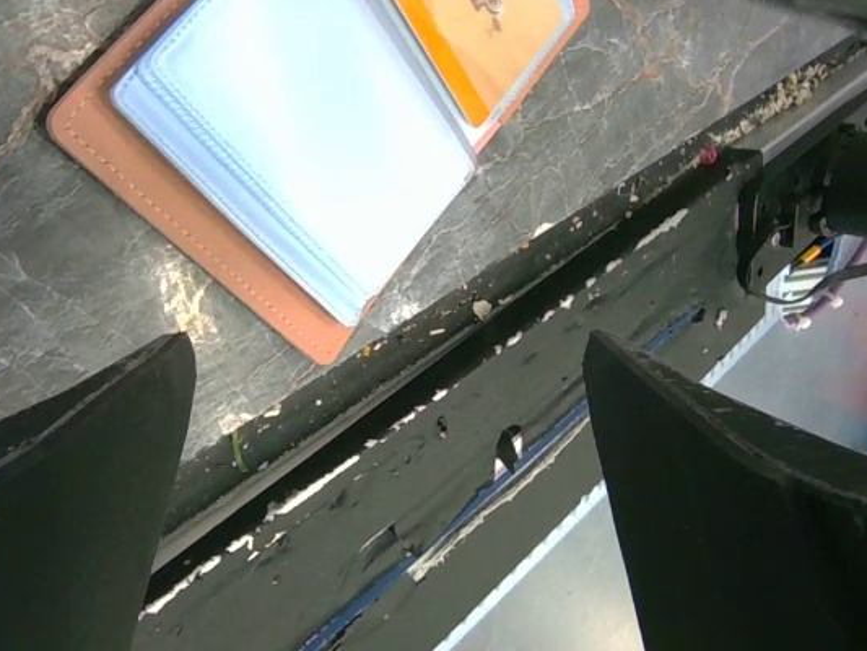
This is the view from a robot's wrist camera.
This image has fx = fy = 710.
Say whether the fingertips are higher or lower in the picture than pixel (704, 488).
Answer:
higher
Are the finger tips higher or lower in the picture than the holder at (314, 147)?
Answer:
lower
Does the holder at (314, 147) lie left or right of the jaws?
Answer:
left
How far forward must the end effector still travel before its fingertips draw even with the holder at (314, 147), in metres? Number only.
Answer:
0.061
